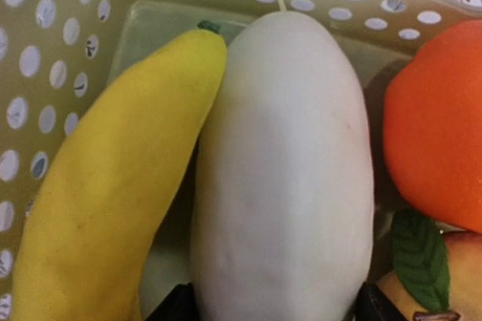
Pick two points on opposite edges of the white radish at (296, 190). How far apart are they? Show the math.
Real size ≈ 4.9 cm
Endpoints: (196, 190), (373, 190)
Size in the image = 373 - 196 = 177 px
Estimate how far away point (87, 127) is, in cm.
6.5
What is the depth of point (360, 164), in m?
0.09
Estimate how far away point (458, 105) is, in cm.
7.2
